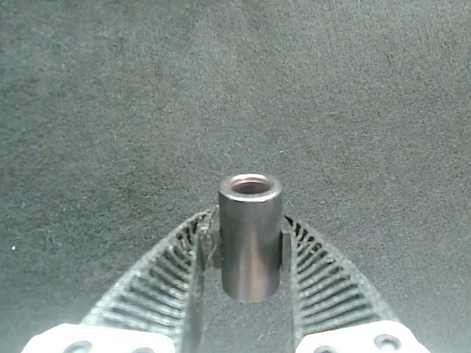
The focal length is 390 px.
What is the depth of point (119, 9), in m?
0.202
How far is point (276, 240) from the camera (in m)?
0.120
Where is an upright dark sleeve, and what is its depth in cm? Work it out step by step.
Position in the image: (249, 246)
Edges: (245, 302), (251, 174)
Size in pixels = sqrt((251 - 245)^2 + (302 - 174)^2) = 128 px
Actual size: about 4.1 cm
Depth = focal length * actual size / size in pixels = 390 * 4.1 / 128 = 12.5 cm
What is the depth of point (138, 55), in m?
0.199
